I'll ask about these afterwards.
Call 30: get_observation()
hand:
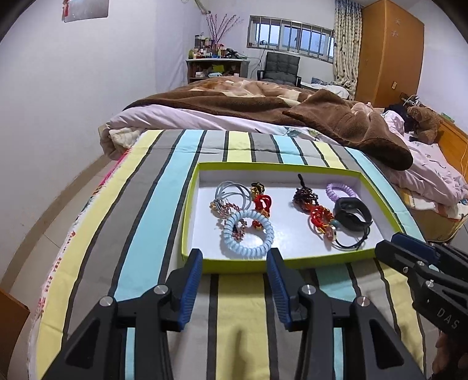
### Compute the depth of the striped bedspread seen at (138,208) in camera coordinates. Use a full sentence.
From the lens, the striped bedspread seen at (138,208) is about 23.1 centimeters away.

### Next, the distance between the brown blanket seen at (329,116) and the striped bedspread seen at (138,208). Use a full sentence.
The brown blanket seen at (329,116) and the striped bedspread seen at (138,208) are 73.1 centimeters apart.

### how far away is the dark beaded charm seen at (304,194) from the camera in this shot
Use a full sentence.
The dark beaded charm seen at (304,194) appears at a camera distance of 24.1 centimeters.

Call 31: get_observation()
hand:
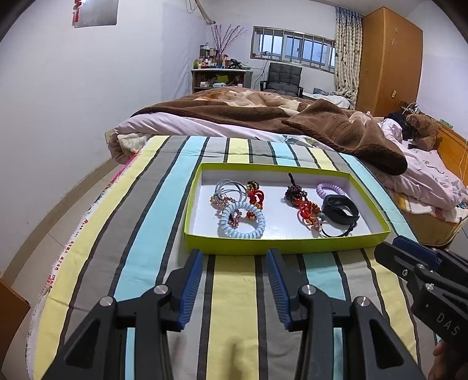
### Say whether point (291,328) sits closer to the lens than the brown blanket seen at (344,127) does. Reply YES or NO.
YES.

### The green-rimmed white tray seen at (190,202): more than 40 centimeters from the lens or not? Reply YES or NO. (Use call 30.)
NO.

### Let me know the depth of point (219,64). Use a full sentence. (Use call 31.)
Point (219,64) sits 225.7 centimeters from the camera.

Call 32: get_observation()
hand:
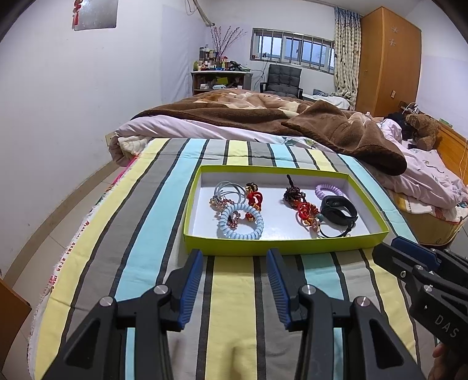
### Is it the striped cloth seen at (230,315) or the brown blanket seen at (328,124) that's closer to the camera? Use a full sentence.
Between the brown blanket seen at (328,124) and the striped cloth seen at (230,315), the nearer to the camera turns out to be the striped cloth.

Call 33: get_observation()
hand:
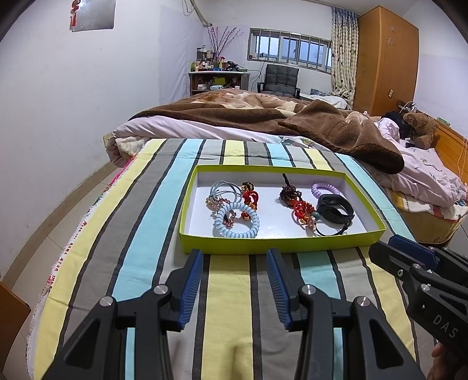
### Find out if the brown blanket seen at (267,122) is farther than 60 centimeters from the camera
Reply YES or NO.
YES.

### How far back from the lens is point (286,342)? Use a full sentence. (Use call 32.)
The z-distance from the camera to point (286,342) is 12.6 centimeters.

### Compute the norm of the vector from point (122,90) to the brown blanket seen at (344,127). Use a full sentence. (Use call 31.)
The distance separating point (122,90) and the brown blanket seen at (344,127) is roughly 152.4 centimeters.

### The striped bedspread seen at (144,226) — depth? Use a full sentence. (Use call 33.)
The picture puts the striped bedspread seen at (144,226) at a depth of 23.2 centimeters.

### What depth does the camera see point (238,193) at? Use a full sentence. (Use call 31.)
The z-distance from the camera to point (238,193) is 29.3 centimeters.

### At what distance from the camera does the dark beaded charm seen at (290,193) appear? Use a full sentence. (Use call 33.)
The dark beaded charm seen at (290,193) has a depth from the camera of 28.0 centimeters.

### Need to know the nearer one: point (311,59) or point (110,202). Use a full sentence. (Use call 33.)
Of point (311,59) and point (110,202), the shallower in depth is point (110,202).

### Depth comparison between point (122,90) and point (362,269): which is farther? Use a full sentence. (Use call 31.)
Of point (122,90) and point (362,269), the one with the larger depth is point (122,90).

